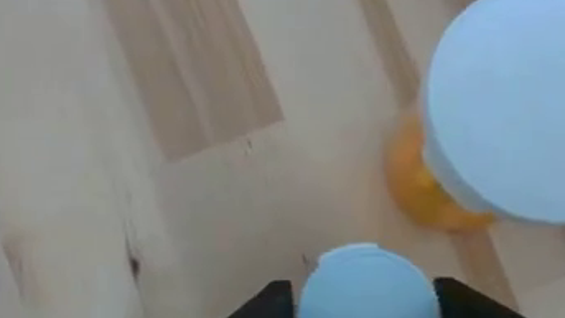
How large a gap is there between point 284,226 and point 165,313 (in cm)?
4.2

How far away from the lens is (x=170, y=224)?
0.157 metres

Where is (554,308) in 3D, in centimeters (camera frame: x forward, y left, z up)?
(14.9, -8.0, -4.4)

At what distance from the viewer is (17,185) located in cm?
16.0

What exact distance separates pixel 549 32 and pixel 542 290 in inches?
3.41

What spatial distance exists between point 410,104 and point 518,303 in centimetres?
6.7

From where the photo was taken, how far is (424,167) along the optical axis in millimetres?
134

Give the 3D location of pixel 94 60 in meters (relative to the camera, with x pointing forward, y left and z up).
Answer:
(0.167, 0.056, 0.029)

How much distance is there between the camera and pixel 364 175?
15.8 cm

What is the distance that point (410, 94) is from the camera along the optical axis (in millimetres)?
163

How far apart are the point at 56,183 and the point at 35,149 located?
12 mm

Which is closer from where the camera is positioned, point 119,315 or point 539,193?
point 539,193

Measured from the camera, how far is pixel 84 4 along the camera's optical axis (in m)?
0.171

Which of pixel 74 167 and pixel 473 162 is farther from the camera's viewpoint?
pixel 74 167

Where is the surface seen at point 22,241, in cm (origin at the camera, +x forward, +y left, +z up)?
(15.7, 7.5, -2.4)

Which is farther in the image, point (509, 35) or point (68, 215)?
point (68, 215)

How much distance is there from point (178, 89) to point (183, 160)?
0.022 meters

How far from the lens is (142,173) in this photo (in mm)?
160

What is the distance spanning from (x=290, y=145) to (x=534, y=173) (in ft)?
0.266

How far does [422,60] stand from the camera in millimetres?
165

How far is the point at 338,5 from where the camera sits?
16.9 cm
